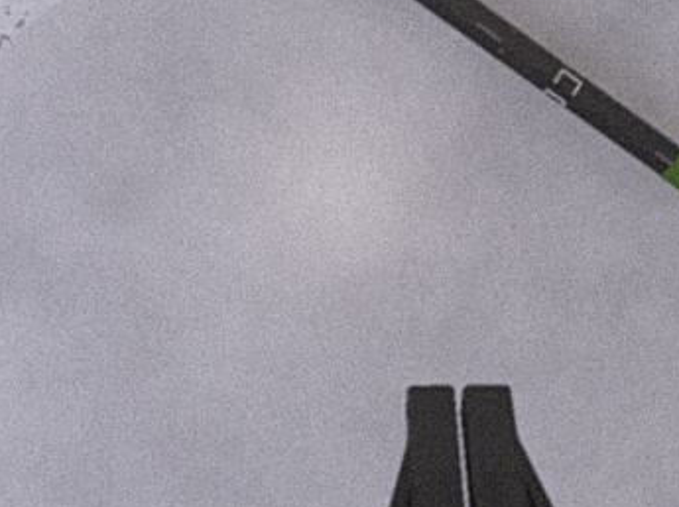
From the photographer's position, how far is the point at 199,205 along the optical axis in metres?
0.186

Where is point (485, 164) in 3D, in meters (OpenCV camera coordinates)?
(0.041, -0.025, 0.190)

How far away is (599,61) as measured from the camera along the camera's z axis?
19.0cm

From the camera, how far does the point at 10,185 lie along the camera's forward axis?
7.22 inches

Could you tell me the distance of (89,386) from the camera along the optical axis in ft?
0.611

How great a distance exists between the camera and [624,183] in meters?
0.192

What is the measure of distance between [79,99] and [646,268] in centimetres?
16.1

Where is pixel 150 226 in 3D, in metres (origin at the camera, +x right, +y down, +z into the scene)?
(-0.049, -0.007, 0.186)

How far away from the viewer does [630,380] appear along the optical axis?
7.65 inches

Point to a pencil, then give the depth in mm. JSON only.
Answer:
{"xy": [504, 42], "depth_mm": 179}

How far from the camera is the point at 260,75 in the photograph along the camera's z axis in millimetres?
186

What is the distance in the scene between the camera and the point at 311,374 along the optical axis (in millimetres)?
189
